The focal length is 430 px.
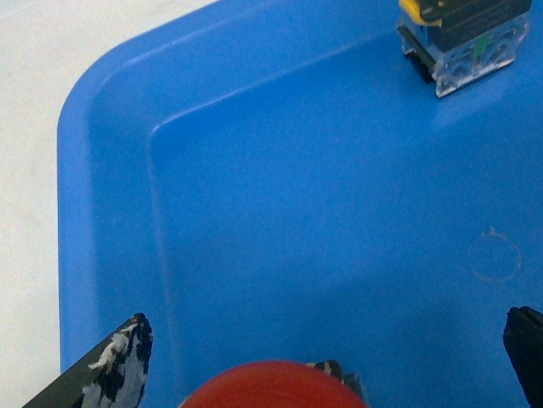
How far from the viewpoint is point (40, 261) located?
18.6cm

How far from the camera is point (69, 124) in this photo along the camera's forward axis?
0.169 m

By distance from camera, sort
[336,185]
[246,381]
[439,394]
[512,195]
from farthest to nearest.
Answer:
[336,185]
[512,195]
[439,394]
[246,381]

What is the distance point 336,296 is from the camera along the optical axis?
13.8cm

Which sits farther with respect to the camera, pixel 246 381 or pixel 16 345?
pixel 16 345

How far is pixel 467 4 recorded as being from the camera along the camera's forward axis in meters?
0.135

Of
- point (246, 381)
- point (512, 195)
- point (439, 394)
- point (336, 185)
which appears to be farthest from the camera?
point (336, 185)

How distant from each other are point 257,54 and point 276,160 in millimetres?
50

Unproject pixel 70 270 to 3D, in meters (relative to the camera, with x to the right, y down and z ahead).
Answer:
(-0.063, 0.021, 0.138)

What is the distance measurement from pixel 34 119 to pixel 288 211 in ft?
0.510

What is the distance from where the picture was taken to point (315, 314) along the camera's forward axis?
0.451 feet

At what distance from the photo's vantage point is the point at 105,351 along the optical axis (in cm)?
8.2

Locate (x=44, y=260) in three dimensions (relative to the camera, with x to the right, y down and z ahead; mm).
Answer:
(-96, 24, 185)

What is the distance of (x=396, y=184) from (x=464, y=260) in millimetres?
35

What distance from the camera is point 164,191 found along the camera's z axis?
7.06 inches

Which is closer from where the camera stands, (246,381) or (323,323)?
(246,381)

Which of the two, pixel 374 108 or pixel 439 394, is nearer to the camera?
pixel 439 394

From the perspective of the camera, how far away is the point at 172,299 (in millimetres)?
154

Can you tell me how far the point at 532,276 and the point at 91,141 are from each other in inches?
6.19

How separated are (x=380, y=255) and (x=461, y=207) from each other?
0.103ft

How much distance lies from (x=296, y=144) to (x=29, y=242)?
124 millimetres

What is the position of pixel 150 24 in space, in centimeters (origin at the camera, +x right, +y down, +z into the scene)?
(-6.3, -9.4, 23.5)

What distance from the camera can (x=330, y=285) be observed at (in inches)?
5.54
